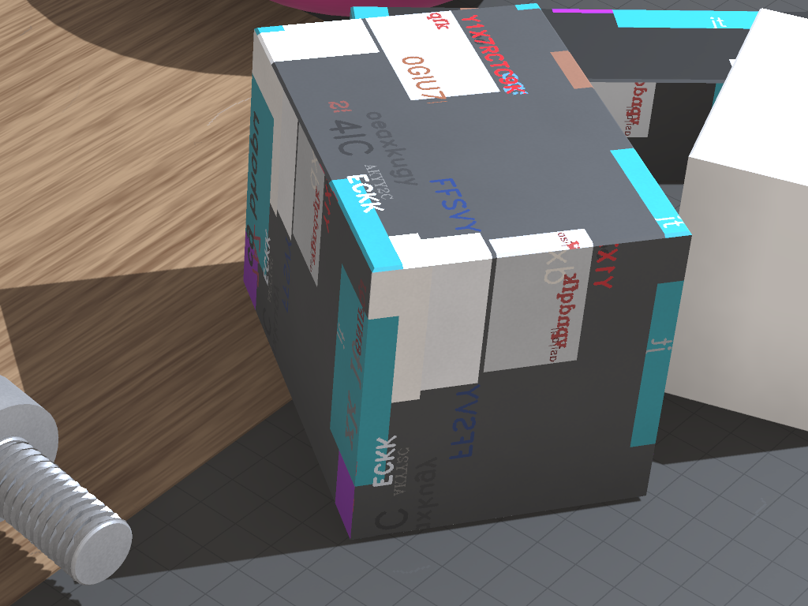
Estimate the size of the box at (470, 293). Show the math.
Physical span ~ 14.9 cm
Edges: (445, 11), (490, 518)
Apparent span = sqrt((490 - 445)**2 + (518 - 11)**2) = 509 px
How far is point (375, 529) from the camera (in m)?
0.651
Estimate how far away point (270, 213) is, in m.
0.696
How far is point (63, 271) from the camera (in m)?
0.740
